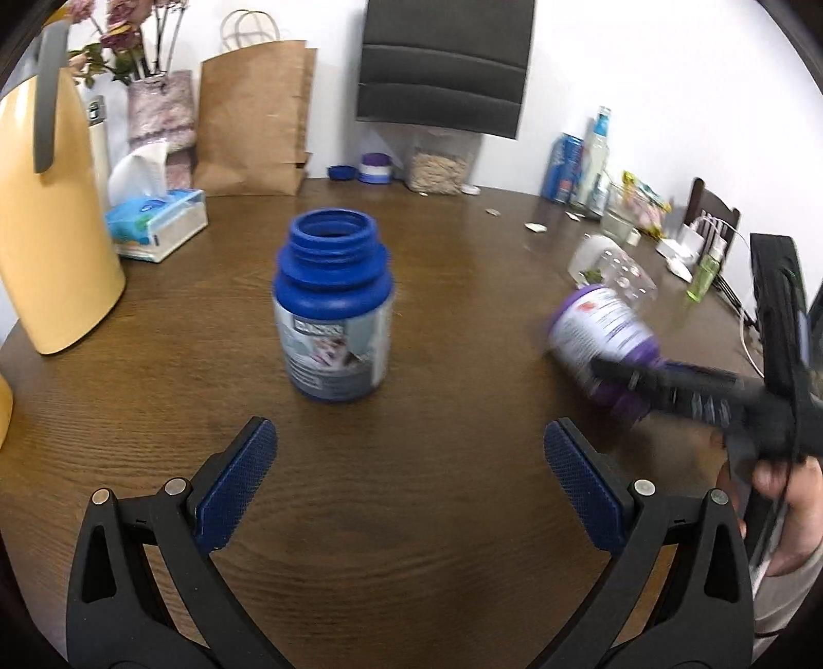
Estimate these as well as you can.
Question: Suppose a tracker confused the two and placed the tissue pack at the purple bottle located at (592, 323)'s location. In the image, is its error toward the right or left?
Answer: right

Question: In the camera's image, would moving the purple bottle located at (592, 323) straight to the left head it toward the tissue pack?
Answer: yes

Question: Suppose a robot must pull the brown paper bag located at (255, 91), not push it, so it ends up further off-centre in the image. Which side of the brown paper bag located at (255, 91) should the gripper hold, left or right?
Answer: left

